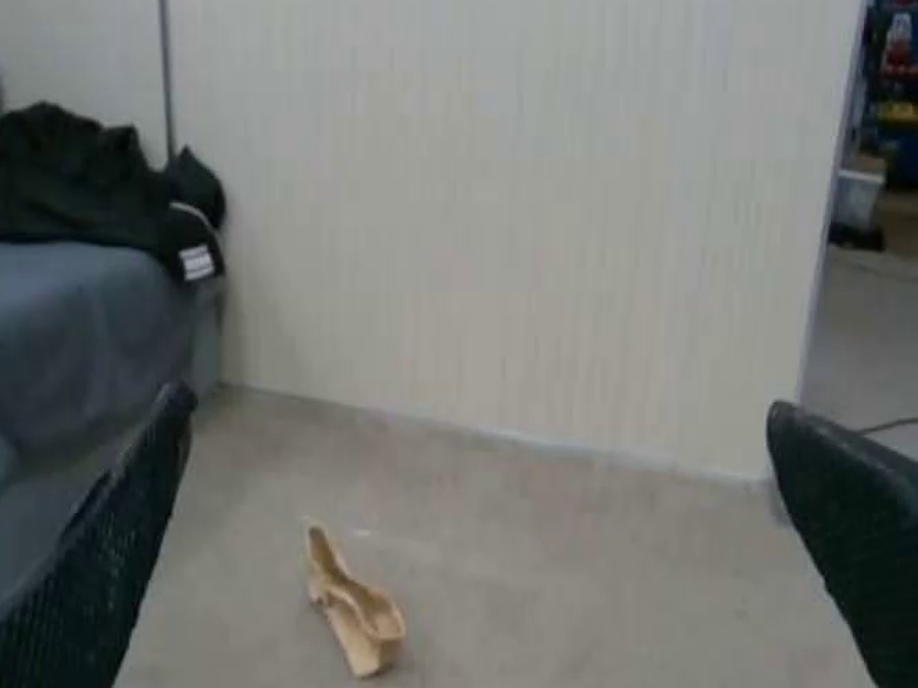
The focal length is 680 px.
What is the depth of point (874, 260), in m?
3.453
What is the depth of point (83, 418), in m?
1.072
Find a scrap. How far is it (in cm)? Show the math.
Pixel: (355, 620)
Edges: (309, 525), (390, 666)
Size in pixels = √((390 - 309)² + (666 - 525)²) = 163 px
Physical size ≈ 20.2 cm
Depth = focal length × physical size / size in pixels = 680 × 20.2 / 163 = 84.3 cm
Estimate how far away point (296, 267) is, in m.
1.472
